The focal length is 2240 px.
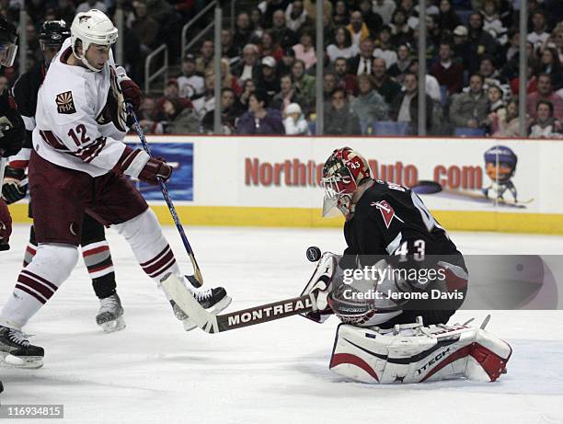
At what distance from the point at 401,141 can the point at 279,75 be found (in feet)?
4.37

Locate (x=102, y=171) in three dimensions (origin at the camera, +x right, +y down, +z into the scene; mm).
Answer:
(-697, -158, 8727)

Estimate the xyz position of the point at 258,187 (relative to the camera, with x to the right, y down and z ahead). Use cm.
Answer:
(-19, -20, 1787)

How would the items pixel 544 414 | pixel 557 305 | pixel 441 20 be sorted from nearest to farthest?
pixel 544 414
pixel 557 305
pixel 441 20

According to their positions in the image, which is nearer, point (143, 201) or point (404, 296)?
point (404, 296)

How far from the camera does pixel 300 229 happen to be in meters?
17.4

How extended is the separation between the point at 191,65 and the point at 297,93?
3.89ft

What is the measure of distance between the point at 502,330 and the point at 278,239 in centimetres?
662

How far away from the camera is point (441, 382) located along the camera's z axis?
755cm

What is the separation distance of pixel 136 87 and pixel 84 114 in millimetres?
1243

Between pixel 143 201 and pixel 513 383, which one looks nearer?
pixel 513 383

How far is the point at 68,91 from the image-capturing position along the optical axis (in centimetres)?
827

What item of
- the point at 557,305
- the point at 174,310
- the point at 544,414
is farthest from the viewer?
the point at 557,305

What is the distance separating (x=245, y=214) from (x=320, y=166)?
759 mm

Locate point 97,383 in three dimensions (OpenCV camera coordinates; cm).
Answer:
(-63, 59, 766)

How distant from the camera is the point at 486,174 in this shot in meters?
17.0

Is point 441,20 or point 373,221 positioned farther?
point 441,20

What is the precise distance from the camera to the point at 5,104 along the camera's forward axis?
7816mm

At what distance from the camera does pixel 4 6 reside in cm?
2003

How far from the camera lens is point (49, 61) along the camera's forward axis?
9.55 metres

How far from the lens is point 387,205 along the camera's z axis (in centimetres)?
741

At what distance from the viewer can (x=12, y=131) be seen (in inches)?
304

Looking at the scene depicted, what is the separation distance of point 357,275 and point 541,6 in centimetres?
993
